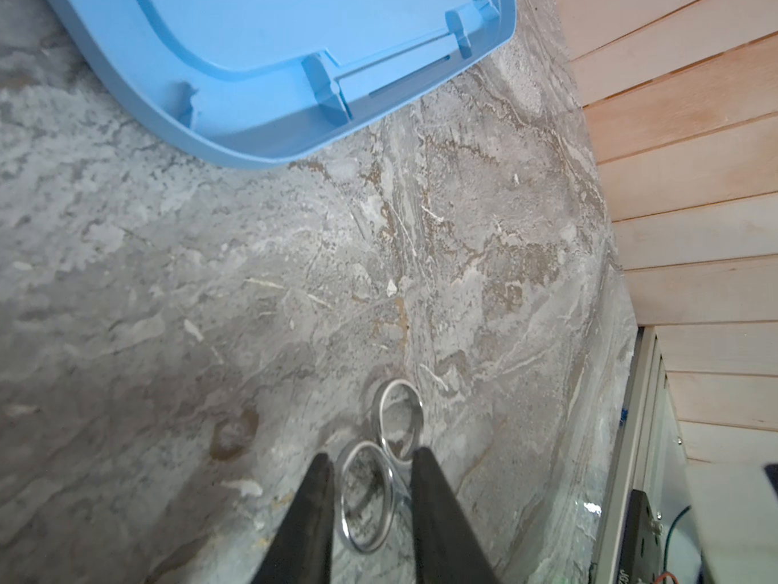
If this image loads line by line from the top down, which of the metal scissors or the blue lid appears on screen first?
The blue lid

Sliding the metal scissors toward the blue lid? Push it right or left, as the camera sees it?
Left

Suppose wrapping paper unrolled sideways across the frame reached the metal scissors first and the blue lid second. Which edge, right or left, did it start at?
Right

